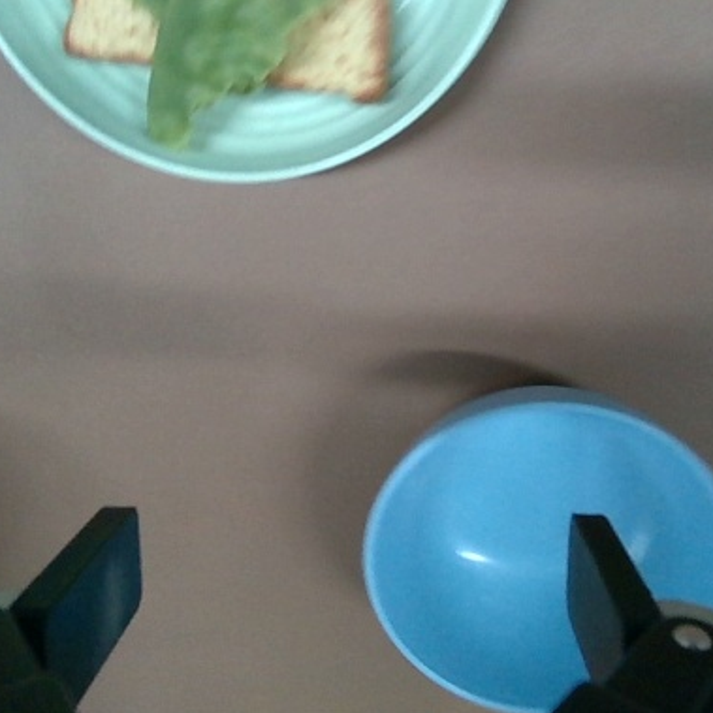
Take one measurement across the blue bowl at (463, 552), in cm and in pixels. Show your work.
Real span ≈ 13.4 cm
Edge pixels: (383, 621), (701, 459)
Apparent span = √((701 − 383)² + (621 − 459)²) = 357 px
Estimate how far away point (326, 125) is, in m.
0.270
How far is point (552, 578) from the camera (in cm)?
31.5
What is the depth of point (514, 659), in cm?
30.2
